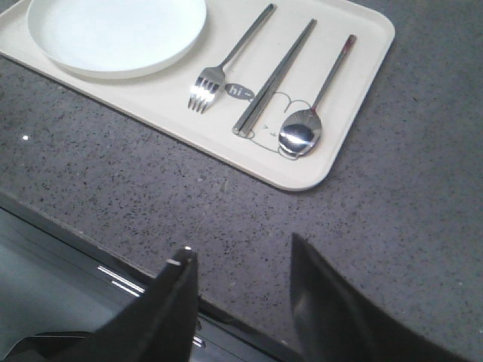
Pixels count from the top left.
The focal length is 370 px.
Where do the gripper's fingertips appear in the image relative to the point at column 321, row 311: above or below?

The gripper's fingertips appear above the point at column 321, row 311 in the image.

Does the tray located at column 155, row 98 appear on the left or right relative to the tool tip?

My answer: left.

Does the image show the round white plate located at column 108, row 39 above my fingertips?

Yes.

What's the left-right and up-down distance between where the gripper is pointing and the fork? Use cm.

Move the gripper 3.3 centimeters to the left and 2.9 centimeters up.

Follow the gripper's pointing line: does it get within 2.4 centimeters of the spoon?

no

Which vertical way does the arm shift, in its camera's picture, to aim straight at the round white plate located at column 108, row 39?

Up, in the camera frame.

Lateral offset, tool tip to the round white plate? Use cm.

Should be 14.2 centimeters to the left.

